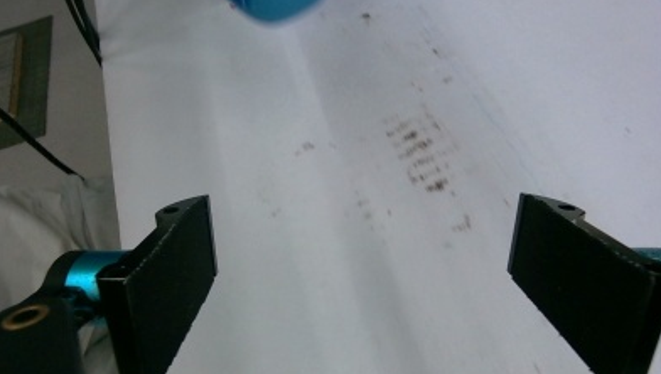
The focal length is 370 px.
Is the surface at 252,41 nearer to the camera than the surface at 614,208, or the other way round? the surface at 614,208
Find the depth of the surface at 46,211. 16 inches
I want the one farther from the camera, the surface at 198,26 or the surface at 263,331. the surface at 198,26
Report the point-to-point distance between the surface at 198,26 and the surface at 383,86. 8 inches
